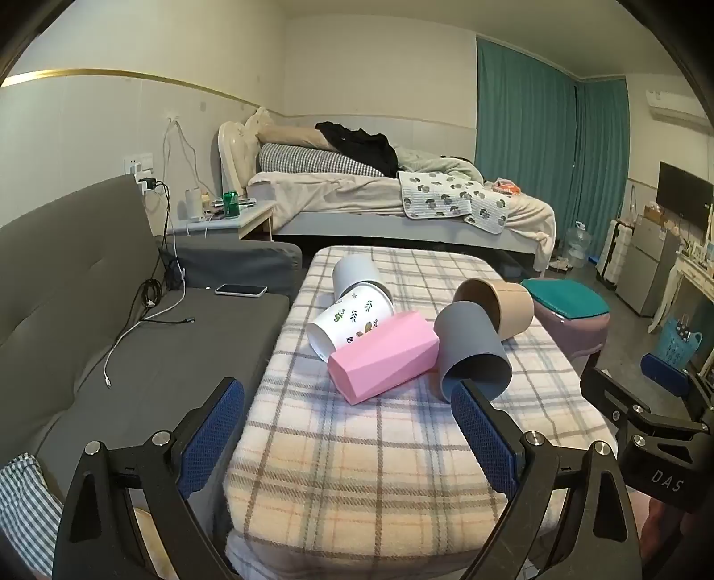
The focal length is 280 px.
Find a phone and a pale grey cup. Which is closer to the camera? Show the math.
Phone: at (241, 290), depth ≈ 82.8 cm
Pale grey cup: at (357, 274), depth ≈ 33.9 cm
Depths: 33.9 < 82.8
Closer: pale grey cup
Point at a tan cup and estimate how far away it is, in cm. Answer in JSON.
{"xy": [500, 308], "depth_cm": 26.8}
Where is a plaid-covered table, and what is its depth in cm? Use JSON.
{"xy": [357, 446], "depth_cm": 20.7}
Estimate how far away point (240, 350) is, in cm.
59.9
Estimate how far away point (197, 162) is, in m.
1.12
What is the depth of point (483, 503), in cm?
15.3
